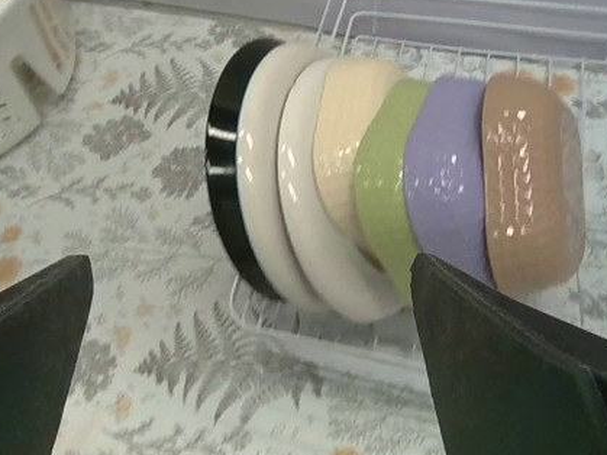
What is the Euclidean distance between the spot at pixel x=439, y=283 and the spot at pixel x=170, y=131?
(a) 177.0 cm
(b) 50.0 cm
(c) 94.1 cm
(b)
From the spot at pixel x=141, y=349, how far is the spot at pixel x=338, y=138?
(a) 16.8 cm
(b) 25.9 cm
(b)
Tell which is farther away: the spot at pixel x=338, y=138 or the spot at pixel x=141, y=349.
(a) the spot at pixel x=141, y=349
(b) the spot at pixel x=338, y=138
(a)
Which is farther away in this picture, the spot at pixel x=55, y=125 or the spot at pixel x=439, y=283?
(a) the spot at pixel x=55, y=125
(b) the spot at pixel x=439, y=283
(a)
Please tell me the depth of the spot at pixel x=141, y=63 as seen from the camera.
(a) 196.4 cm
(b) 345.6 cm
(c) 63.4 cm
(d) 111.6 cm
(c)
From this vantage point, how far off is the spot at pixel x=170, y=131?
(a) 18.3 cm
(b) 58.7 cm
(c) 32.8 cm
(b)
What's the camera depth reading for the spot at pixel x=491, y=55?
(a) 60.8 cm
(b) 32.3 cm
(a)
